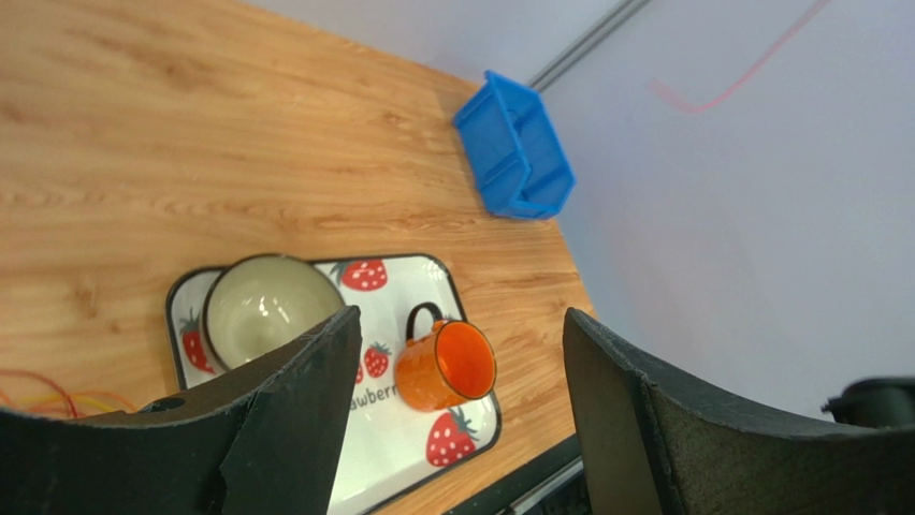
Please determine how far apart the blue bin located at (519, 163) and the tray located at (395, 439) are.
45.8 cm
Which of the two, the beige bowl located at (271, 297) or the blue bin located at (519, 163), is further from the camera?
The blue bin
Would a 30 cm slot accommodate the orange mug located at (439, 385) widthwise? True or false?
True
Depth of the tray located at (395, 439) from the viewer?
50.7 cm
